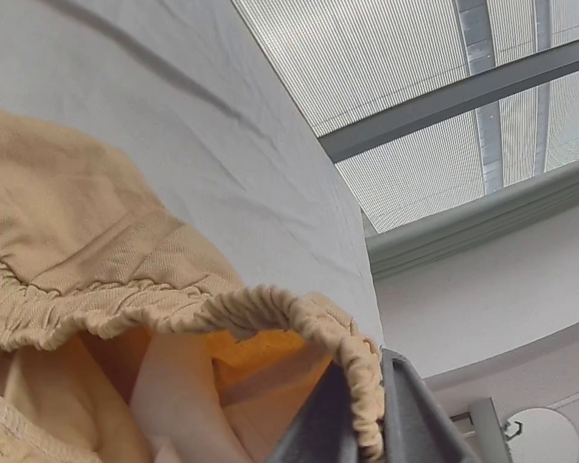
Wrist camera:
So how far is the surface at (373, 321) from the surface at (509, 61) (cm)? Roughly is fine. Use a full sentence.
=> The segment joining the surface at (373, 321) and the surface at (509, 61) has a length of 138 cm.
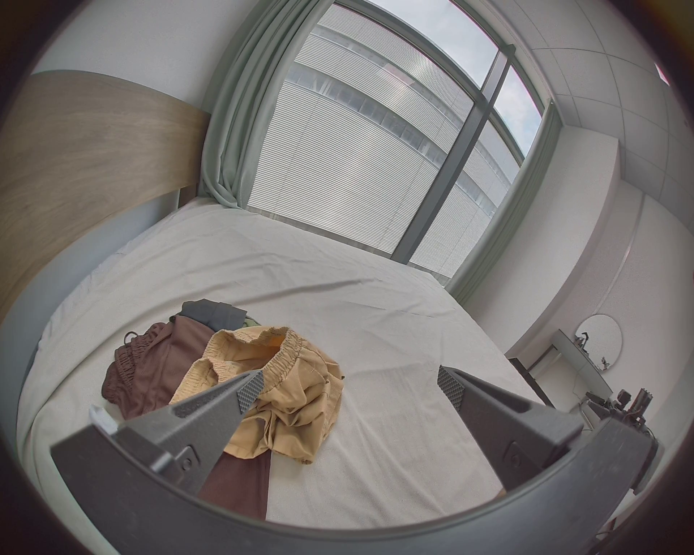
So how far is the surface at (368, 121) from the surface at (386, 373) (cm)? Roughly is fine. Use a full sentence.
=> The segment joining the surface at (368, 121) and the surface at (386, 373) has a length of 139 cm.
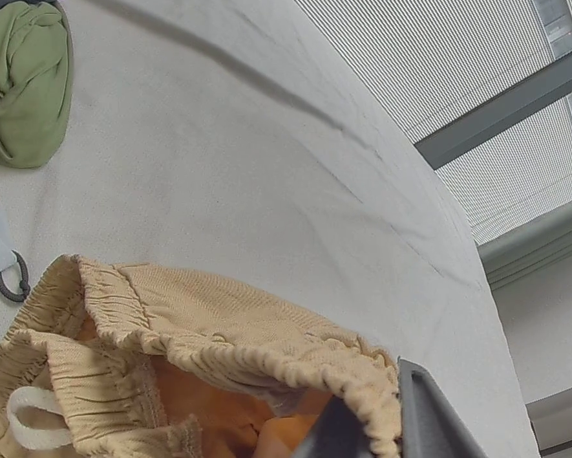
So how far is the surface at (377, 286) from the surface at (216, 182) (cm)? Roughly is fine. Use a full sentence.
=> The segment joining the surface at (377, 286) and the surface at (216, 182) has a length of 31 cm.
